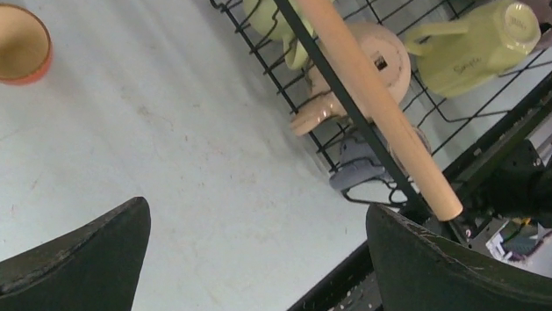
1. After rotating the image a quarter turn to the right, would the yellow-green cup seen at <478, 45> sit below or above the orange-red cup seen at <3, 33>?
Below.
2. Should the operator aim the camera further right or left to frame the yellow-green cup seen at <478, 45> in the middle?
Right.
